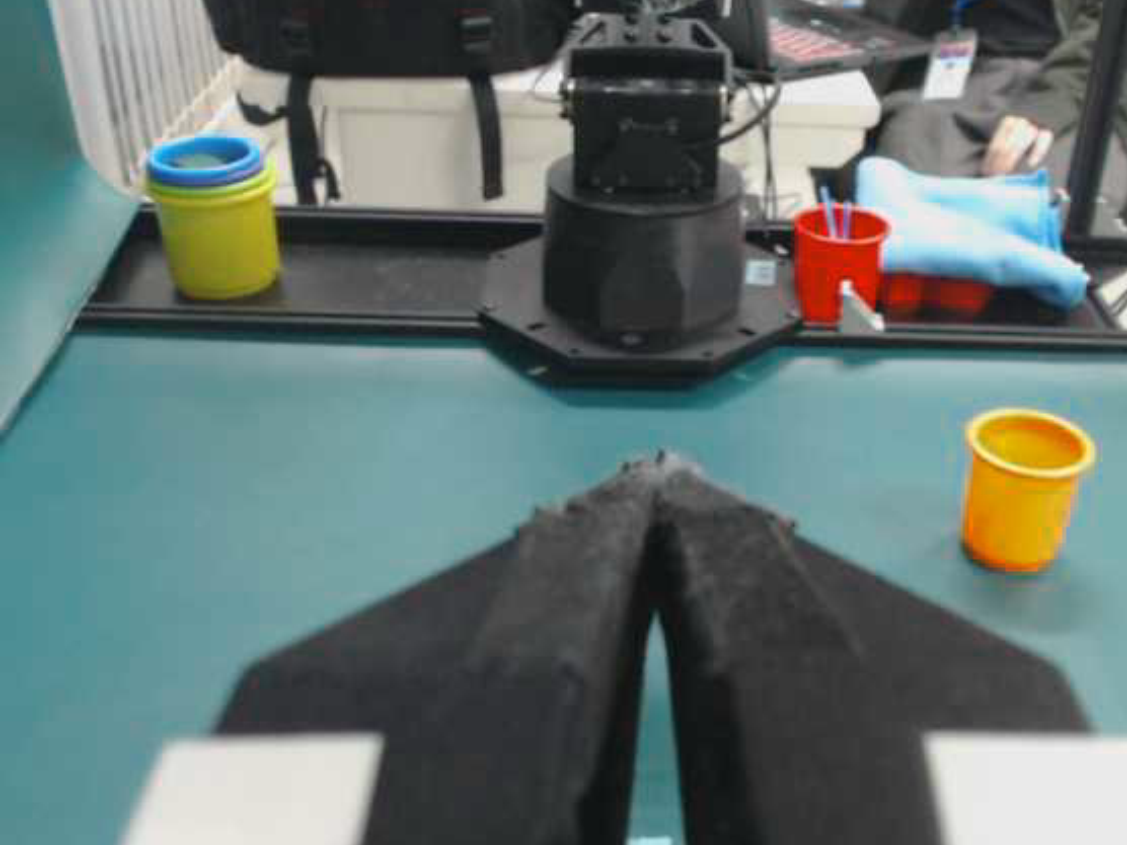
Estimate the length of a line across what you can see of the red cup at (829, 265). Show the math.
Real size ≈ 5.4 cm
Endpoints: (795, 265), (880, 265)
Size in pixels = 880 − 795 = 85 px
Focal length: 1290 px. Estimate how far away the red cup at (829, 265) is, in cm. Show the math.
Distance from the camera = focal length × real size ÷ size in pixels = 1290 × 5.4 ÷ 85 = 82.0 cm
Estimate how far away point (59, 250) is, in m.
0.822
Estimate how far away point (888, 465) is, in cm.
71.0
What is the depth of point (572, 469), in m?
0.698
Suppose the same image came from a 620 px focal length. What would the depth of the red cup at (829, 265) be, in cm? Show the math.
Distance from the camera = focal length × real size ÷ size in pixels = 620 × 5.4 ÷ 85 = 39.4 cm
